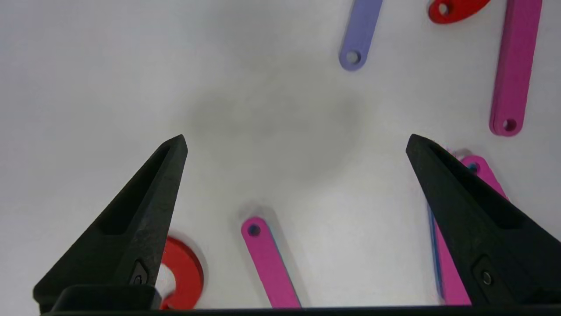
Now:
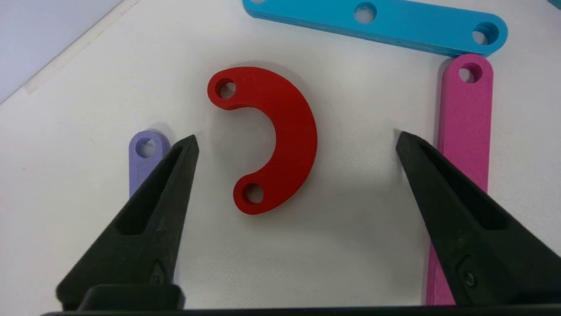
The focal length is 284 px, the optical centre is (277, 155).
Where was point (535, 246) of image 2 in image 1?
on the gripper
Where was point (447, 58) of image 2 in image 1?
out of view
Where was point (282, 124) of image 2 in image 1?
out of view
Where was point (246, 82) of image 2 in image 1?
out of view
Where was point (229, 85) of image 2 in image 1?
out of view
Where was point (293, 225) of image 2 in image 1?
[456, 43]
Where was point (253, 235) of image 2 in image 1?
[429, 42]
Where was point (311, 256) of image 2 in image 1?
[460, 65]
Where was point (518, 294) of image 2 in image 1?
on the gripper
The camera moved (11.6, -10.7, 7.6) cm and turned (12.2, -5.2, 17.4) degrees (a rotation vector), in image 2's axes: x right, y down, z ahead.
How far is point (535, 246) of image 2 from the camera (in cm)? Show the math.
Same point in image 1: it moves with the camera, so can't triangulate
Depth by eye: about 6.8 cm
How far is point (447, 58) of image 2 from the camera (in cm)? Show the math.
Same point in image 1: out of view, so can't triangulate
Depth by eye: about 12.7 cm
